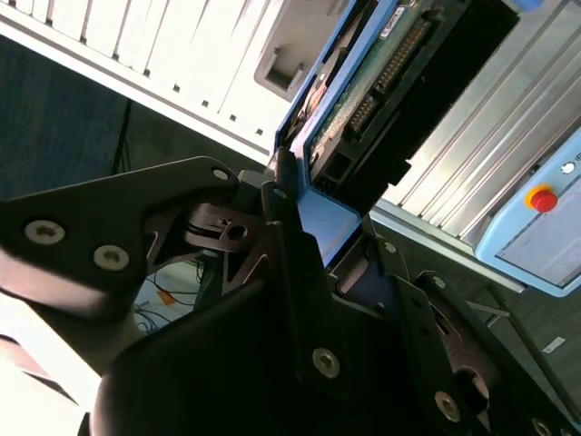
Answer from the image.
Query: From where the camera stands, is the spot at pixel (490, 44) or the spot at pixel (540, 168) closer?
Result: spot at pixel (490, 44)
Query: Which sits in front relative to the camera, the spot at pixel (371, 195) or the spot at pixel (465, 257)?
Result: spot at pixel (371, 195)
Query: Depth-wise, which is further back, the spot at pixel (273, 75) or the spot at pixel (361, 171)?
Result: spot at pixel (273, 75)
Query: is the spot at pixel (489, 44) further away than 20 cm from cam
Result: no
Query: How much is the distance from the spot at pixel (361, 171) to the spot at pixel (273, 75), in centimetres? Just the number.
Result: 33.2
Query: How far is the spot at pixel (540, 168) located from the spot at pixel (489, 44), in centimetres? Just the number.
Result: 45.3
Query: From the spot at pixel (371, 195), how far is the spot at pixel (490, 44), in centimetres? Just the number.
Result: 6.0
